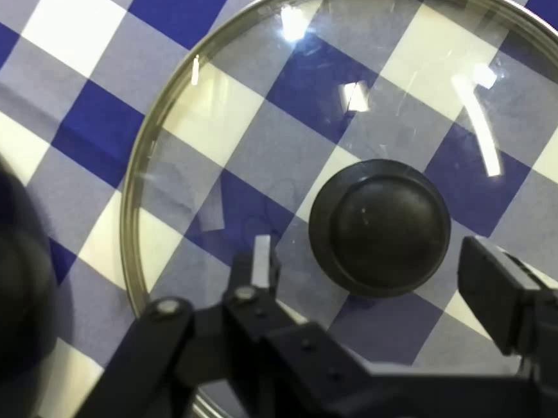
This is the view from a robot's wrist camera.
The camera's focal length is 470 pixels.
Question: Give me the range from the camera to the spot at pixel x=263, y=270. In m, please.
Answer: around 0.136 metres

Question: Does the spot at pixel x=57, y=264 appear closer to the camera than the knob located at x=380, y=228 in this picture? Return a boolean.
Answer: false

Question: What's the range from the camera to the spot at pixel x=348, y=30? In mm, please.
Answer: around 237 millimetres

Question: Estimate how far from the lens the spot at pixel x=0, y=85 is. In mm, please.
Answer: around 251 millimetres

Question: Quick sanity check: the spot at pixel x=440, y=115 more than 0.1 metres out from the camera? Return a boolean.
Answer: true

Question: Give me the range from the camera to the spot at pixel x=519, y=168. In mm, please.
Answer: around 230 millimetres

